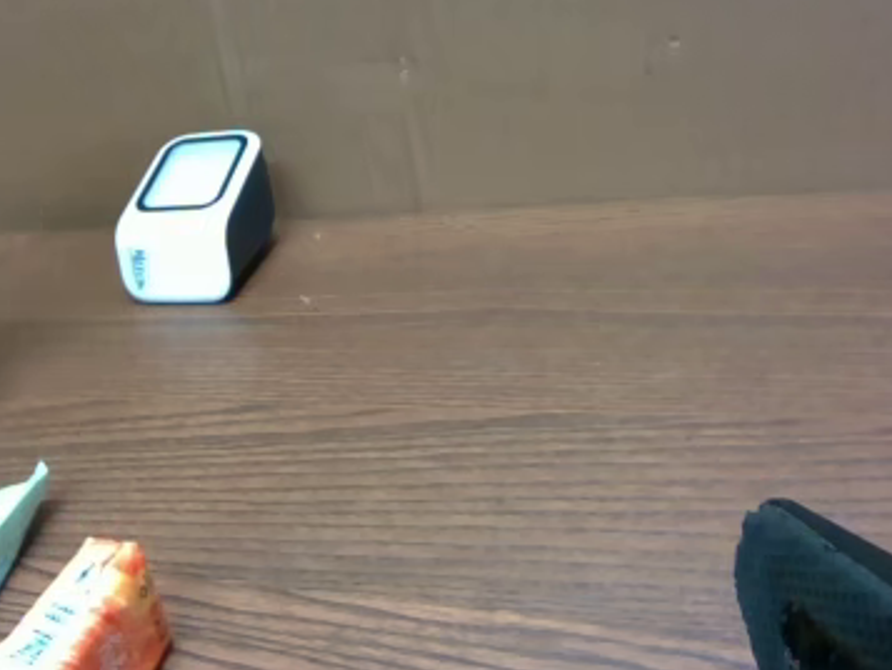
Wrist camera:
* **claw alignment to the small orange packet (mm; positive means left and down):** (89, 161)
